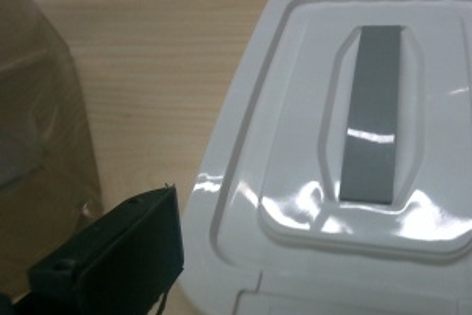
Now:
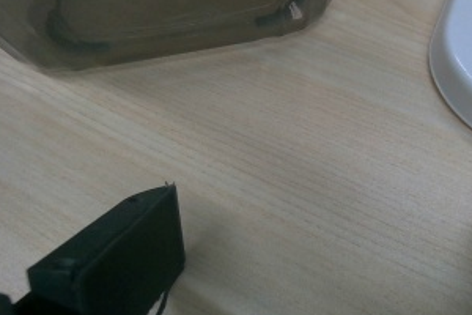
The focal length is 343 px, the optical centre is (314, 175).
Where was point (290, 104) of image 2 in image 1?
out of view
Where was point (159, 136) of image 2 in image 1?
out of view
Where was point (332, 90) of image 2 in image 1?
hidden
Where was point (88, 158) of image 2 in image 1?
out of view
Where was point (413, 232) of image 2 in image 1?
out of view
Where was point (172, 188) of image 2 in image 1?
on the gripper
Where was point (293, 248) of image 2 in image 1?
out of view
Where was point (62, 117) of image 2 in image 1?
out of view
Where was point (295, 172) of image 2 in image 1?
out of view
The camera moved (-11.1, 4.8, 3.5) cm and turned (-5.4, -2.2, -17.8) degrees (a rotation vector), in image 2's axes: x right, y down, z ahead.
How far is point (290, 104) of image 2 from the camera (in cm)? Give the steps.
Match in image 1: out of view, so can't triangulate
Depth by eye ~ 12.5 cm
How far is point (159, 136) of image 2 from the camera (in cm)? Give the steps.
Match in image 1: out of view, so can't triangulate
Depth by eye ~ 11.8 cm
